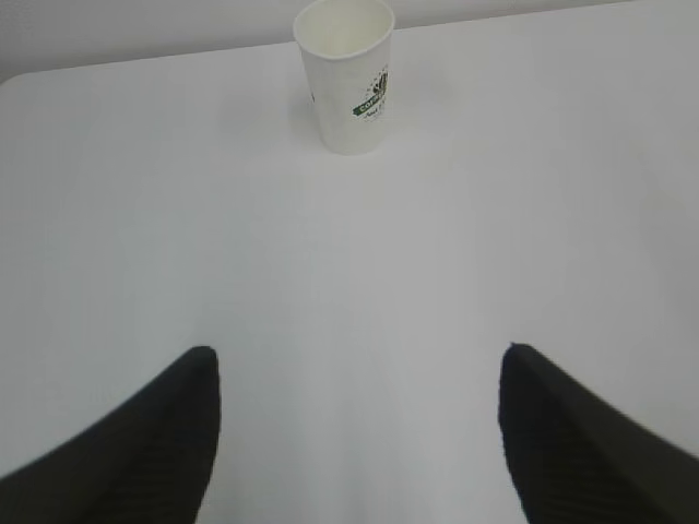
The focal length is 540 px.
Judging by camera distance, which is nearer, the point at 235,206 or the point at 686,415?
the point at 686,415

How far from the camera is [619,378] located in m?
0.35

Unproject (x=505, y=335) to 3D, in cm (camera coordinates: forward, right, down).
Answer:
(37.7, 10.9, 6.4)

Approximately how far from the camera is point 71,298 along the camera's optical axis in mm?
424

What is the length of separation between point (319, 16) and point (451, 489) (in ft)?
1.23

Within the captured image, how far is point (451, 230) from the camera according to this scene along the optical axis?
1.436ft

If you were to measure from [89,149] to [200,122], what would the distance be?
0.362 feet

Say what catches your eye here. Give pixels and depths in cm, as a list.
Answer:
- paper cup (346, 74): 42.0 cm

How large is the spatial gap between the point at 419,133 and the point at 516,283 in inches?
7.25

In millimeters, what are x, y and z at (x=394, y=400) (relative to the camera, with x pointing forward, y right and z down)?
(354, 30, 103)

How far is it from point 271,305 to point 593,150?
315 millimetres

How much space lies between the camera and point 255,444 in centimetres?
34.3

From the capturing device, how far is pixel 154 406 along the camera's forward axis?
9.0 centimetres

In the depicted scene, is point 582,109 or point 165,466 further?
point 582,109

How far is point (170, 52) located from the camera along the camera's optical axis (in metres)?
0.65

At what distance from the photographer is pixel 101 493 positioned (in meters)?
0.07

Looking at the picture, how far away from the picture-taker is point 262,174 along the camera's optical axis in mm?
495

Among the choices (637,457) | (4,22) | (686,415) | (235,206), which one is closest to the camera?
(637,457)
